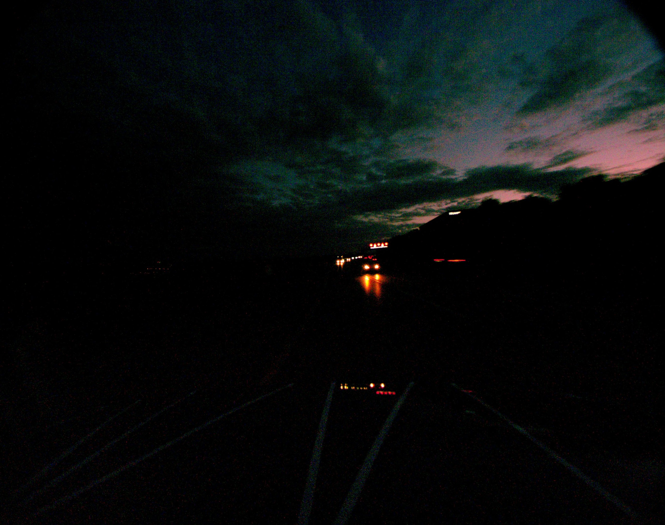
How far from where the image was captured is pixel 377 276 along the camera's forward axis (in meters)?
22.9

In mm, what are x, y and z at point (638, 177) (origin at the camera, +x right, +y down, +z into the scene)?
(41325, -11951, 31685)

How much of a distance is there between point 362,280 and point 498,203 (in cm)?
5435

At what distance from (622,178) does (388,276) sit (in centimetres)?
3726

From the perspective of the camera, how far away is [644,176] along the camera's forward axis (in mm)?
27650

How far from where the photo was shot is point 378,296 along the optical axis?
10.6m

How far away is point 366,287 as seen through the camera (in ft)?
47.9

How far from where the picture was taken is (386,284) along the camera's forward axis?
15.6m

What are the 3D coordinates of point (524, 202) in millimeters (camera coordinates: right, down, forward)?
(38991, -12849, 47894)

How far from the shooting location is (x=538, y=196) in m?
46.8

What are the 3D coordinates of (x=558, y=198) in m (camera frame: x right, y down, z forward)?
(38.28, -11.34, 39.76)

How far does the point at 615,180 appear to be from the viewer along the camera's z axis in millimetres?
31981

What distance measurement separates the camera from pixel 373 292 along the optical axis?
477 inches

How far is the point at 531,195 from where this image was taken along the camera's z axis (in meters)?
47.3

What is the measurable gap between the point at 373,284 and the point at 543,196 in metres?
50.4
